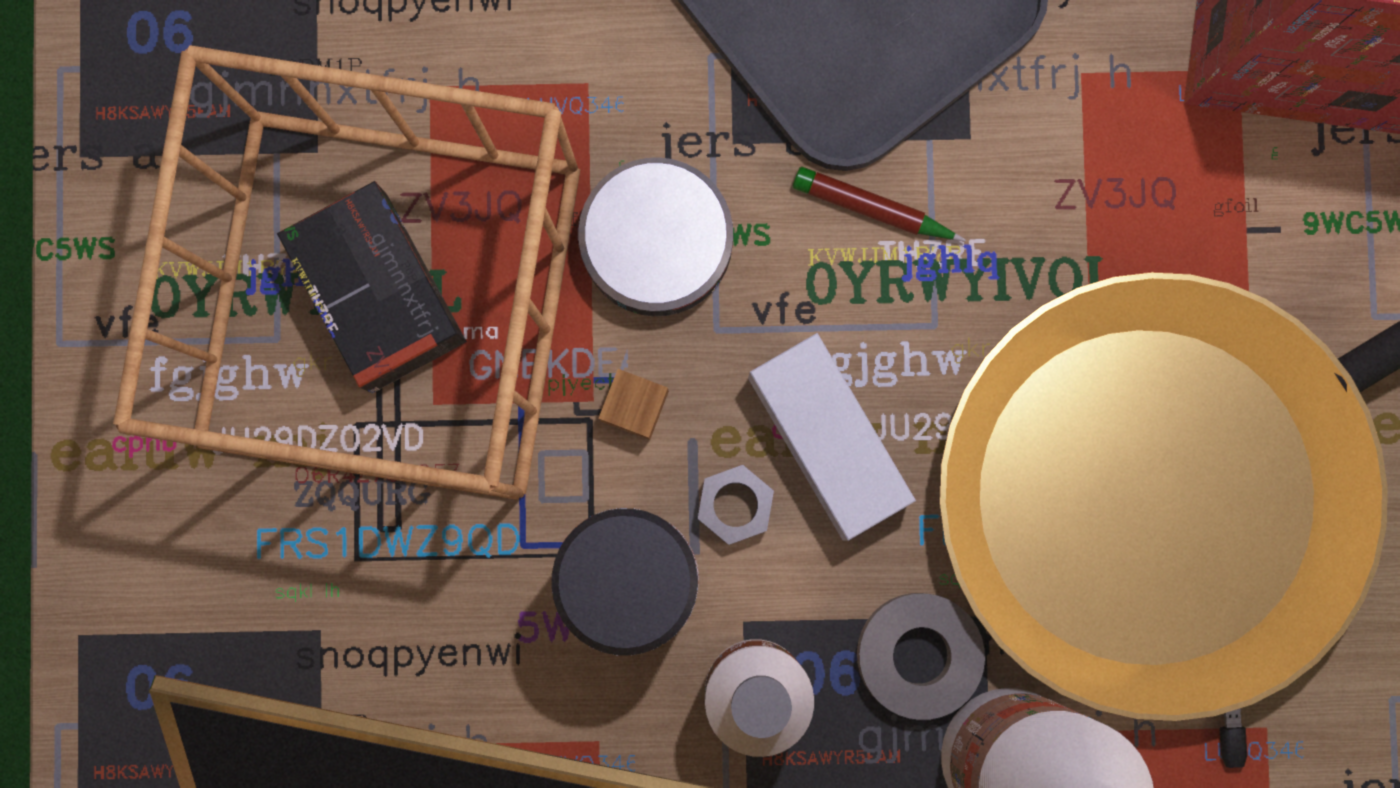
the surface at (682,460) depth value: 1110 mm
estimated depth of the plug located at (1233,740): 1088 mm
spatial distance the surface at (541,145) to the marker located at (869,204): 224 mm
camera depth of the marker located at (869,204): 1107 mm
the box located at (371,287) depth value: 1072 mm
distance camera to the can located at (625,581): 996 mm
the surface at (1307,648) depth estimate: 1064 mm
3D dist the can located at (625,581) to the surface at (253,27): 395 mm
